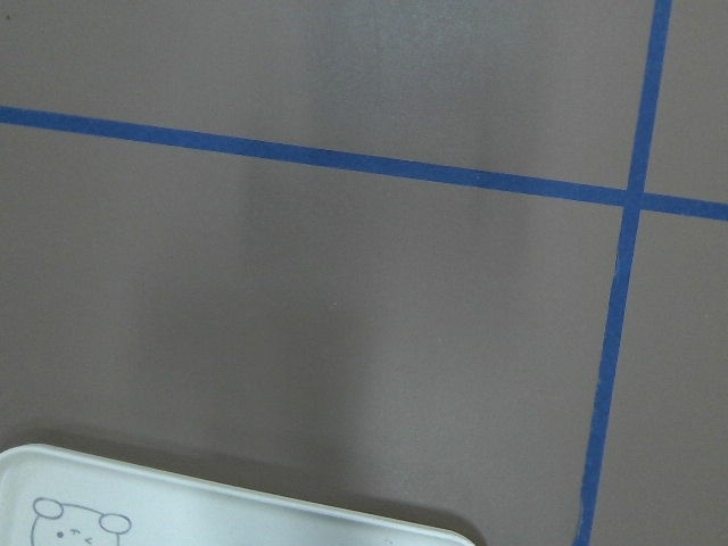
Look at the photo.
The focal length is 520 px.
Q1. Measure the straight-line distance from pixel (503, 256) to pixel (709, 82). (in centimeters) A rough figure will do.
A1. Roughly 16 cm.

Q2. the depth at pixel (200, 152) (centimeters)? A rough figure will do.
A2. Roughly 31 cm.

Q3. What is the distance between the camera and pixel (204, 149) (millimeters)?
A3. Roughly 311 mm.

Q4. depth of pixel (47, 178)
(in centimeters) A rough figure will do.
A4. Roughly 31 cm.

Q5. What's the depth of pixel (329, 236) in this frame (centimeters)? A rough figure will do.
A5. Roughly 31 cm.

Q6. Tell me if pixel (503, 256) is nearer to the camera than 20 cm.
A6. No.

